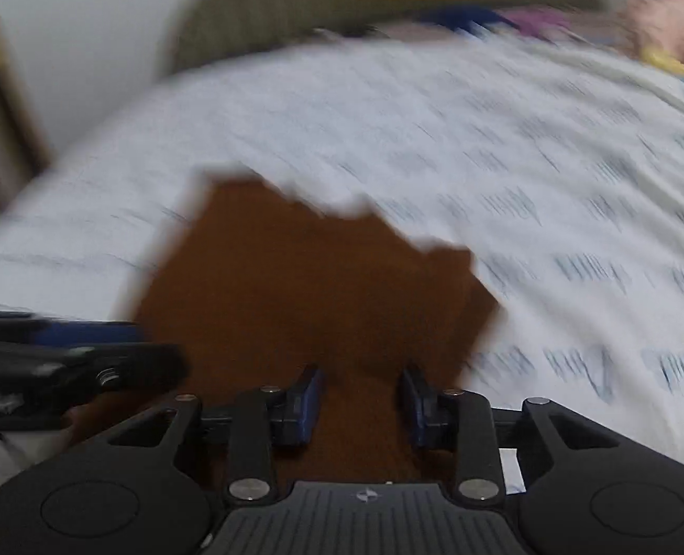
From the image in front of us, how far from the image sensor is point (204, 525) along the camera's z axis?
0.153ft

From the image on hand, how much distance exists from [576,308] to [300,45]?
118.9 cm

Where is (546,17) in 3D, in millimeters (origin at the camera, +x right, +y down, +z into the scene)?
(574, -761, 824)

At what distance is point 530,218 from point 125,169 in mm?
455

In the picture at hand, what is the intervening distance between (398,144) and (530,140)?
12.0 centimetres

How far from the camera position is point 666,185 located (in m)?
0.213

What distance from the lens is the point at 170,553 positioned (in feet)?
0.130

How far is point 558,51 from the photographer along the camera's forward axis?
45.4 centimetres

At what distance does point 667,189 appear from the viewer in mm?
210

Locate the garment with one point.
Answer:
[317, 279]

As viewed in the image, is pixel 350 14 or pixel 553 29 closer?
pixel 553 29

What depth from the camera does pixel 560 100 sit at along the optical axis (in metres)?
0.344

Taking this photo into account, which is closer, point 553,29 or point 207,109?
point 207,109

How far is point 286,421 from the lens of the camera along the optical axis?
0.313 ft

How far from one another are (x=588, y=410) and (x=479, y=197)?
0.544 ft

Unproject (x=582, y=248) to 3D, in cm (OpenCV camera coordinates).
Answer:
(14.4, -1.8, 20.2)

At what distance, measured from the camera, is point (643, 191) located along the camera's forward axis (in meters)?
0.219

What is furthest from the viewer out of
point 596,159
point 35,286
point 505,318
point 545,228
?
point 35,286
